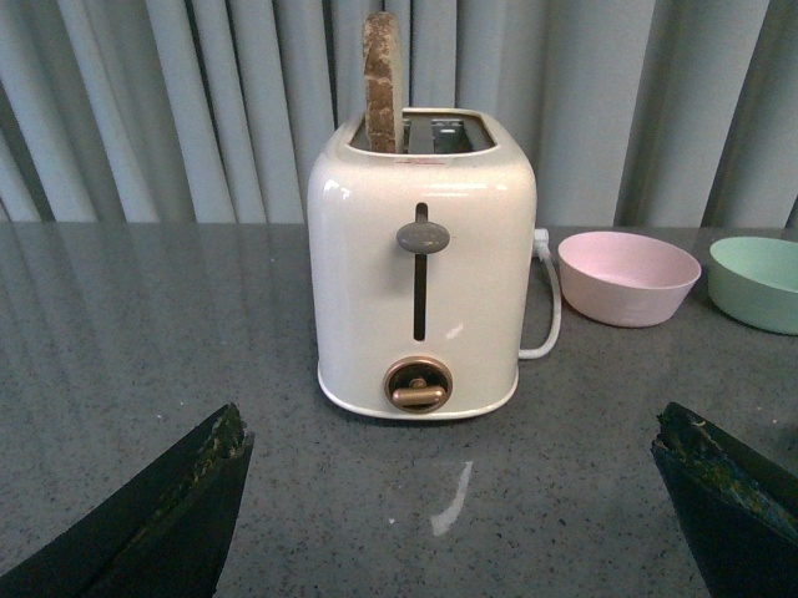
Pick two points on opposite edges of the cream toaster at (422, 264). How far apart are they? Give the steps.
Physical size ≈ 12.0 cm
Endpoints: (312, 264), (529, 264)
Size in the image = 529 − 312 = 217 px
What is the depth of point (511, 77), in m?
0.571
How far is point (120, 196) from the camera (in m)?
0.653
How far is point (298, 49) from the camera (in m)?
0.542
